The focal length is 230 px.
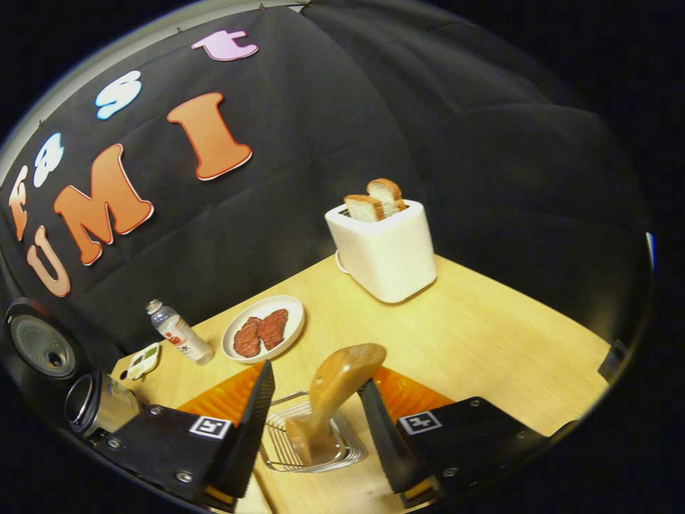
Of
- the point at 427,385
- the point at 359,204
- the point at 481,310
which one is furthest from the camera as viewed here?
the point at 359,204

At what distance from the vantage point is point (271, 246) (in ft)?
1.865

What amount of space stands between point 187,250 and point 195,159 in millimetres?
269

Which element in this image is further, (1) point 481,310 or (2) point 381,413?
(1) point 481,310

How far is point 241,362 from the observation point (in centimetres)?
31.5

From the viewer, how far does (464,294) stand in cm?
29.8

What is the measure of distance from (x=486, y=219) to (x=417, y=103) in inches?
15.42

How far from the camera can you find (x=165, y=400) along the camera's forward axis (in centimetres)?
26.2

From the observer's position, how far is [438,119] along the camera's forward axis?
0.451 m

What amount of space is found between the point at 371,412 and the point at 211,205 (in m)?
0.564

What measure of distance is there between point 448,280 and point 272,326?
0.315 m

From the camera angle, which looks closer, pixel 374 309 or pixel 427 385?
pixel 427 385

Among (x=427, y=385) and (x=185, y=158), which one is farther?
(x=185, y=158)

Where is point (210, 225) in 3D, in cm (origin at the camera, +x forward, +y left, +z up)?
(49.3, 32.2, 9.2)

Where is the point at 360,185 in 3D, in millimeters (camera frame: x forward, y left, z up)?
(601, -54, 220)

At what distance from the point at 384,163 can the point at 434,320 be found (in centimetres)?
51.3

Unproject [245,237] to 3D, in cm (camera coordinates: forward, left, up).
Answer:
(53.7, 24.2, 5.7)

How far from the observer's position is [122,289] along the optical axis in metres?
0.425

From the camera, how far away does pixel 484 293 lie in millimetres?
281

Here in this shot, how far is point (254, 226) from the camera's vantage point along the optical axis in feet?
1.761

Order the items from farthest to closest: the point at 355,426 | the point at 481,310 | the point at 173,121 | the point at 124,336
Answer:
the point at 124,336
the point at 173,121
the point at 481,310
the point at 355,426

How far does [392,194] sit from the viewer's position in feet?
0.976

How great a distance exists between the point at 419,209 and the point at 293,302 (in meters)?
0.293
